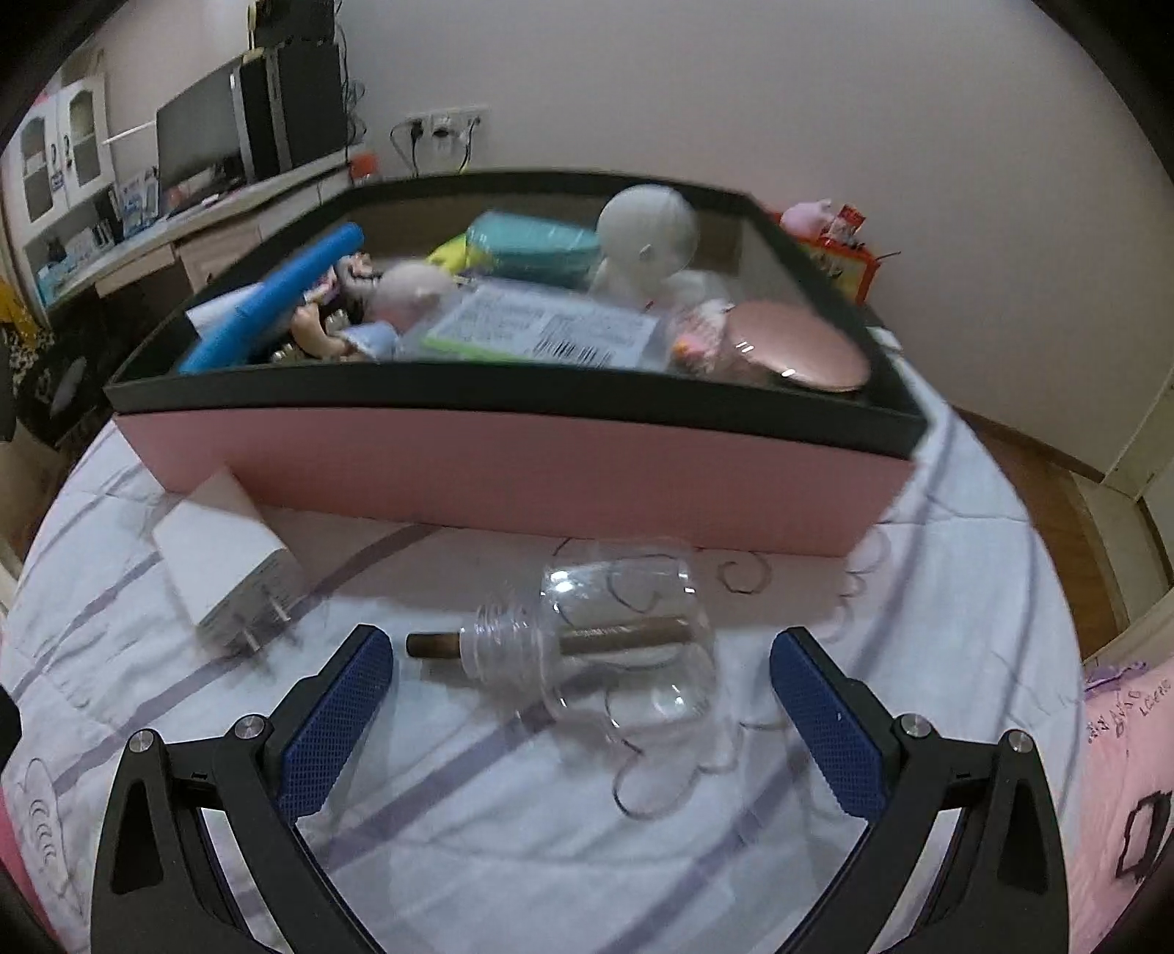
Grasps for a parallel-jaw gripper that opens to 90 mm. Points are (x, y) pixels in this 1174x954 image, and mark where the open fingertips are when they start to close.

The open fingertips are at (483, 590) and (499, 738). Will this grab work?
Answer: Yes

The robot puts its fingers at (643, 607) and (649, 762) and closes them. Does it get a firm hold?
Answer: No

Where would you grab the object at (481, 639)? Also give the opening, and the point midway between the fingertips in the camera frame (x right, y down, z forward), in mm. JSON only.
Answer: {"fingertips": [[531, 736], [544, 583]], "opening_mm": 40, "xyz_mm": [-10, 37, 105]}

